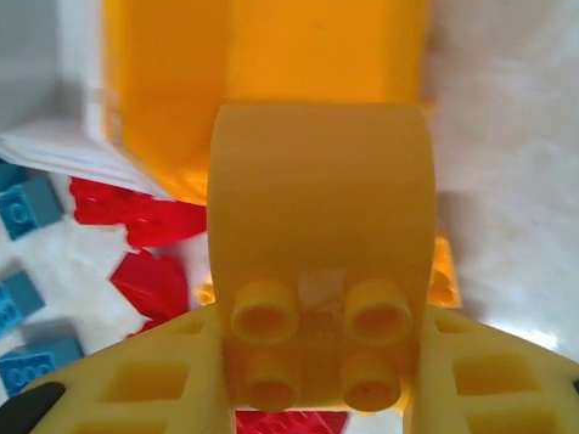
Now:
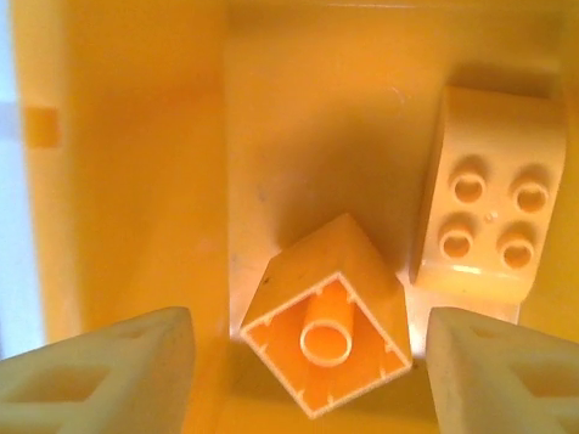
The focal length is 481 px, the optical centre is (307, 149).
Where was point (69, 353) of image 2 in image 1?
on the gripper
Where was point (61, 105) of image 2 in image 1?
out of view
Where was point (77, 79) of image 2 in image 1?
out of view
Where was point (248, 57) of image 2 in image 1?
out of view
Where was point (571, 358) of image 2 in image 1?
on the gripper
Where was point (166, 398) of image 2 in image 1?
on the gripper
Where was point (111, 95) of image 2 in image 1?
out of view
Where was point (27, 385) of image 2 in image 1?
on the gripper
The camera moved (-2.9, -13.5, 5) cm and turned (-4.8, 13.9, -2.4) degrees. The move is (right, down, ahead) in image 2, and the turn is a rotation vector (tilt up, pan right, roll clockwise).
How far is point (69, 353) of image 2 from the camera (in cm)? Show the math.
Same point in image 1: it moves with the camera, so can't triangulate
Depth by eye ≈ 7.1 cm
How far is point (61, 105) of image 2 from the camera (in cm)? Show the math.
Same point in image 1: out of view, so can't triangulate
Depth by eye ≈ 7.9 cm
